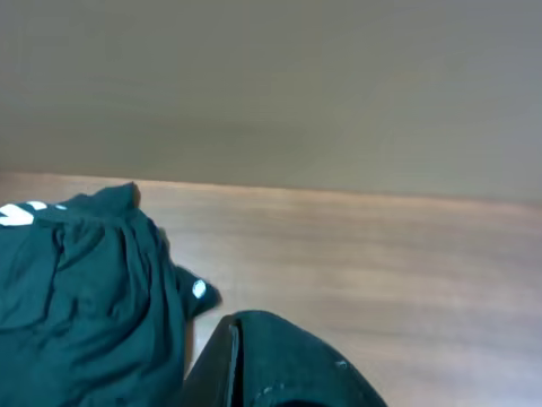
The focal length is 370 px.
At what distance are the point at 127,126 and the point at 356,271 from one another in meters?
0.395

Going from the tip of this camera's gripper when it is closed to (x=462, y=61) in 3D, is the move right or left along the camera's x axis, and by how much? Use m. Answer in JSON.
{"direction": "right", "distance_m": 0.212}

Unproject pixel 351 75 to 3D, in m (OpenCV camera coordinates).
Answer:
(0.093, -0.148, 0.429)

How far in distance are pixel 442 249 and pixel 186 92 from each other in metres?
0.424

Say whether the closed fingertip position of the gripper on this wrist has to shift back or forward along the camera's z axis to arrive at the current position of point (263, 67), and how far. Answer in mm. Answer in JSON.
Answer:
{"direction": "forward", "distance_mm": 333}

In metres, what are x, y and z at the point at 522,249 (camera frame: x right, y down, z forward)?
(0.364, 0.066, 0.549)

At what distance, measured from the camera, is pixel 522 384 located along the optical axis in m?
0.444

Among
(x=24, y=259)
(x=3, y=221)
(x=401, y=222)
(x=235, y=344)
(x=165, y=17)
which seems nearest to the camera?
(x=235, y=344)

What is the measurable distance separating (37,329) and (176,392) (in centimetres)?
17.8

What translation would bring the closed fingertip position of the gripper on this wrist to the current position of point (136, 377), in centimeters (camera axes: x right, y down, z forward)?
(-14.4, 15.9, 30.2)

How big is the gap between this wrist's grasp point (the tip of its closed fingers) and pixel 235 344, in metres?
0.019

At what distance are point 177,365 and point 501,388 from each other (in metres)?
0.384

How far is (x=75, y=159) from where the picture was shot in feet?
1.989

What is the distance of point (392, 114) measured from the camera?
1.548 ft

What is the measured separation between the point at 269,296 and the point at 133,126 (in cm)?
31.4

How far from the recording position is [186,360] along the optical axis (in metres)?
0.459

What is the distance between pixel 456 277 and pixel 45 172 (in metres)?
0.698

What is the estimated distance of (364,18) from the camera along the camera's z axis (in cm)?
37.2

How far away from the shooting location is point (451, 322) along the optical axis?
486 mm

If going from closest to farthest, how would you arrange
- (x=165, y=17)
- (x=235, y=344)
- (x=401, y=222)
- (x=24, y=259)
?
(x=235, y=344)
(x=165, y=17)
(x=24, y=259)
(x=401, y=222)

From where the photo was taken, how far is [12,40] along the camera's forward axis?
1.383ft

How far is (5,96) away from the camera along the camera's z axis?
0.499 metres

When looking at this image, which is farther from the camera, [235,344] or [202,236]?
[202,236]

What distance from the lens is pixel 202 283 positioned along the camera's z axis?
19.53 inches

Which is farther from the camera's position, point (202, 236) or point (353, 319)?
point (202, 236)

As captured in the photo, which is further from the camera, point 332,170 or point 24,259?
point 332,170

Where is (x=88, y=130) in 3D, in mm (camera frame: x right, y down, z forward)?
(-279, -111, 543)
